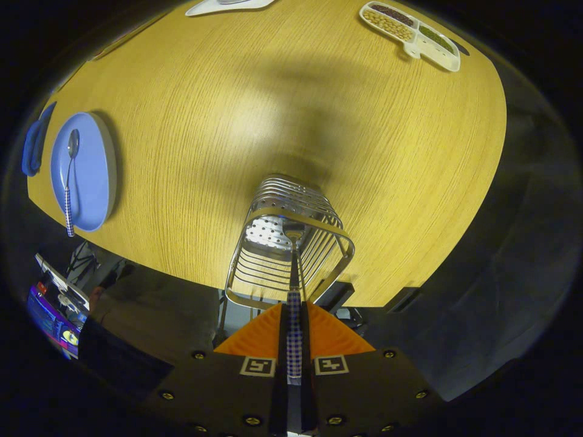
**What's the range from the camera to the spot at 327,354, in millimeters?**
70mm

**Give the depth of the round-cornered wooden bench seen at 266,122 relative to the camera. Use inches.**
7.0in

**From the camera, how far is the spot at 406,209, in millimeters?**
232mm

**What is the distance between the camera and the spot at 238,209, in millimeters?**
227mm

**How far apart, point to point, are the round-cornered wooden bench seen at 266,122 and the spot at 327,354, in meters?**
0.216m

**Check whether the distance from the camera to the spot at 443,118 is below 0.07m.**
no

